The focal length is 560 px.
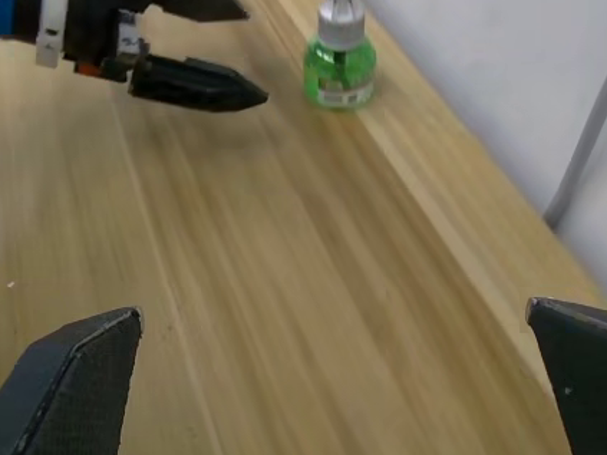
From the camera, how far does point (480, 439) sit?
8.71 inches

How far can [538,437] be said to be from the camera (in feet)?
0.726

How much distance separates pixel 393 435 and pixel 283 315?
7.2 cm

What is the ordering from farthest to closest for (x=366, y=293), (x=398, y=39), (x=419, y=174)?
(x=398, y=39) → (x=419, y=174) → (x=366, y=293)

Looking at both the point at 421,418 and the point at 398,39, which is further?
the point at 398,39

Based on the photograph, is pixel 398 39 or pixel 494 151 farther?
pixel 398 39

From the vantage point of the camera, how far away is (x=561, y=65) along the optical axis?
26.3cm

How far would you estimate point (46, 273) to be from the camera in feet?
0.914

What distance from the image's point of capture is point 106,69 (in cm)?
28.4

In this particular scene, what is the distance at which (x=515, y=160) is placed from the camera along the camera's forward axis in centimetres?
31.5

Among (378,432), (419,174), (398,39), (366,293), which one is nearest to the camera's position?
(378,432)

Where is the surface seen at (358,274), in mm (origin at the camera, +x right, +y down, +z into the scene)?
(26, 23, 270)

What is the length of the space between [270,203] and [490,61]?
144mm

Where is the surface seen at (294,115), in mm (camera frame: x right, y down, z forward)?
(-5, -67, 342)

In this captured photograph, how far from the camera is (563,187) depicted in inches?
11.06

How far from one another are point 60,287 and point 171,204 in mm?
71

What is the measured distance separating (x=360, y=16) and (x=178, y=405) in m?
0.225

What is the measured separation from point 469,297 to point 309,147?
0.125 meters

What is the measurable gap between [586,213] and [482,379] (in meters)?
0.102

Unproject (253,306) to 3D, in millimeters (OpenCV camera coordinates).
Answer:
(-24, 37, 261)

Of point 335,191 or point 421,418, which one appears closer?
point 421,418

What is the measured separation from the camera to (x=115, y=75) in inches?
11.29

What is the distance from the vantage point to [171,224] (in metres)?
0.293
